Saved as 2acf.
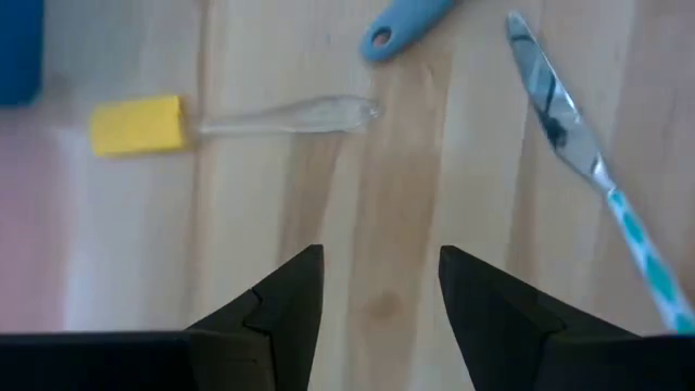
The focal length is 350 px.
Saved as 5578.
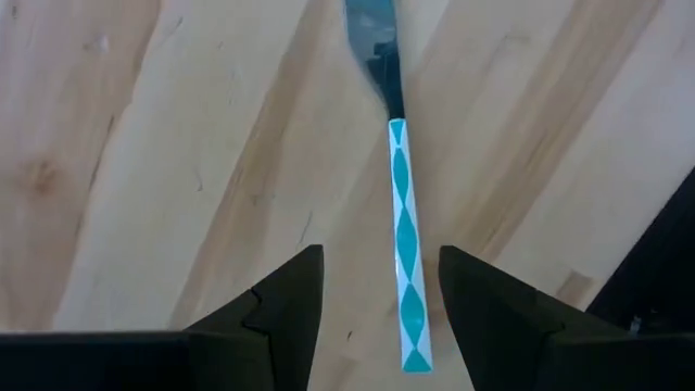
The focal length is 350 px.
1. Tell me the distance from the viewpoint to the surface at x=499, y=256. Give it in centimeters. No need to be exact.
17 centimeters.
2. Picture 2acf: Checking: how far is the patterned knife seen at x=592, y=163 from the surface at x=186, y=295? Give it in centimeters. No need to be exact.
25 centimeters.
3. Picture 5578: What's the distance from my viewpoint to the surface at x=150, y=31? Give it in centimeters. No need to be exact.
12 centimeters.
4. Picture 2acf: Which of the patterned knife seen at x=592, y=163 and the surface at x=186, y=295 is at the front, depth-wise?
The patterned knife seen at x=592, y=163.
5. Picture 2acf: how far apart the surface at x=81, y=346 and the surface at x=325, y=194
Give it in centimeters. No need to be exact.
17 centimeters.
